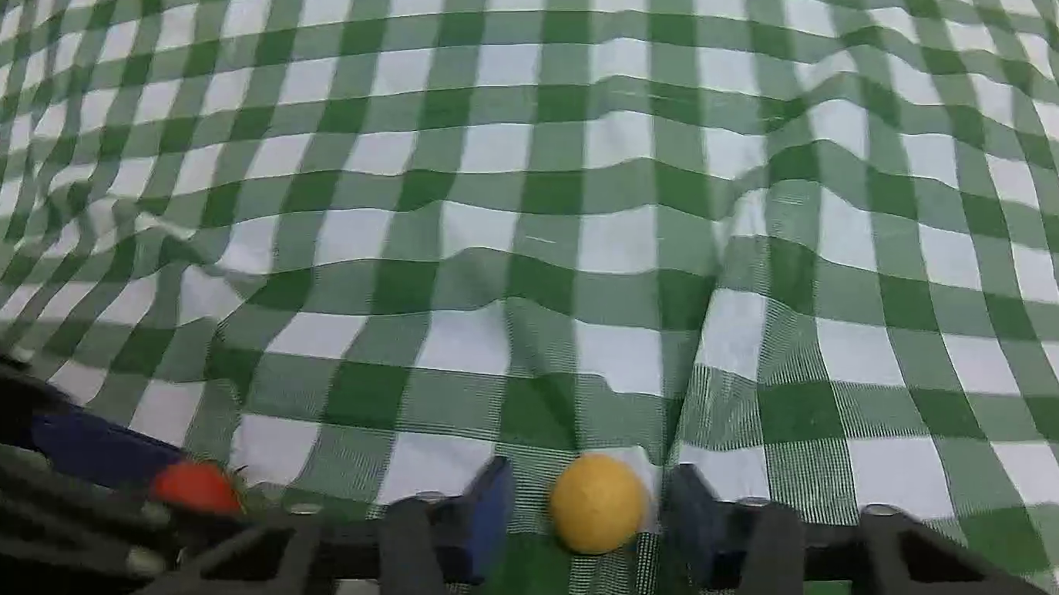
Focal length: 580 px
[request] If this image were shown on a transparent display and viewed from its back, is the red cherry tomato @ <190, 482> to the left or right of the small yellow fruit @ <597, 503>?
[reply] Right
[request] Would pulling the red cherry tomato @ <190, 482> to the right bring it closer to the centre of the photo?
[reply] Yes
